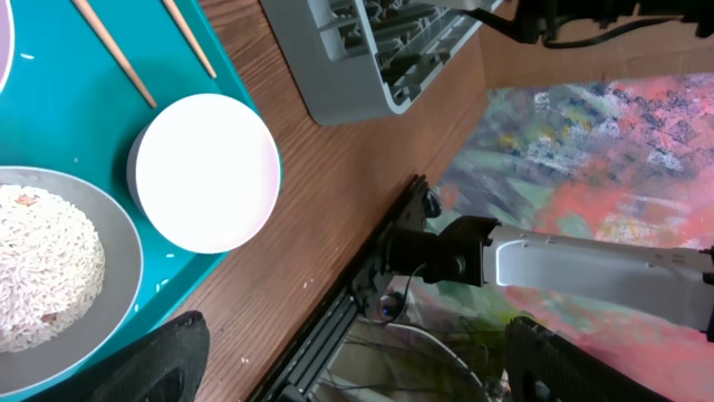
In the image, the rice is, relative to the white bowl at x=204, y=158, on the left.
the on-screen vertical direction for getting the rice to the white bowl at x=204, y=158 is up
